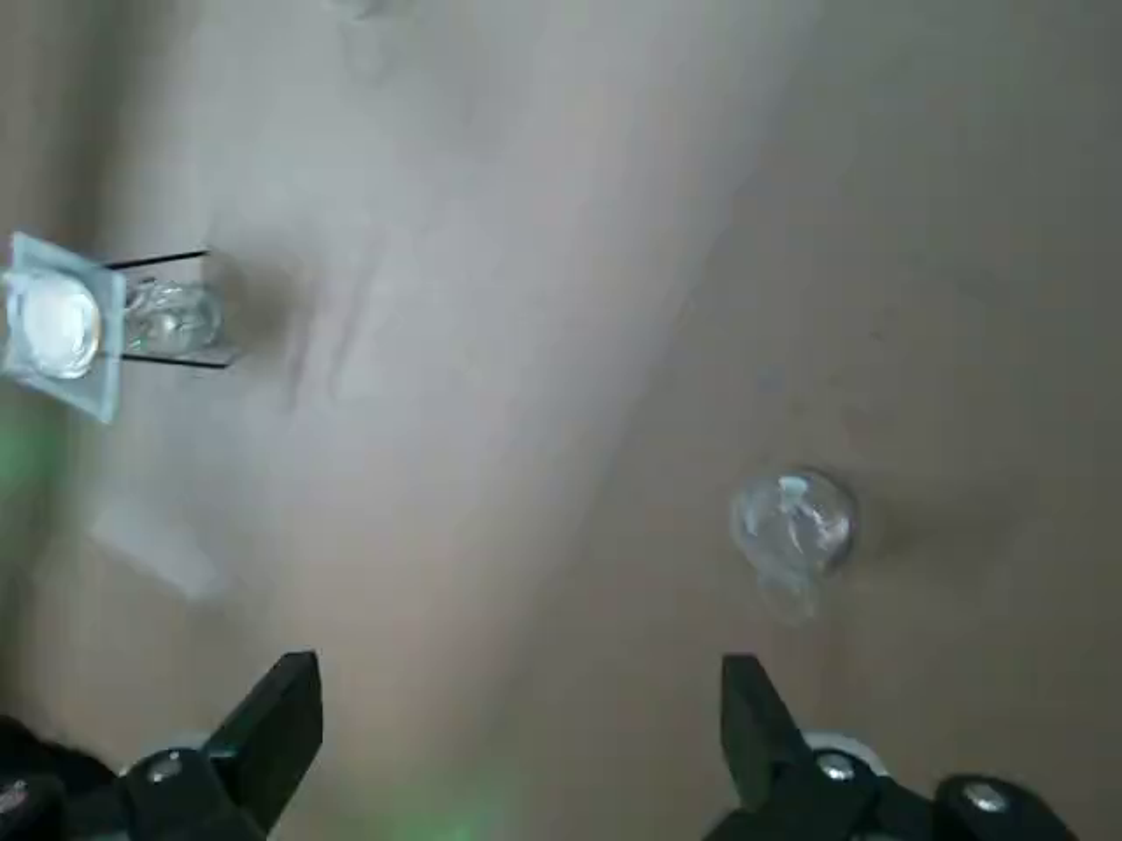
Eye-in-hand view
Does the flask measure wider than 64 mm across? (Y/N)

Y.

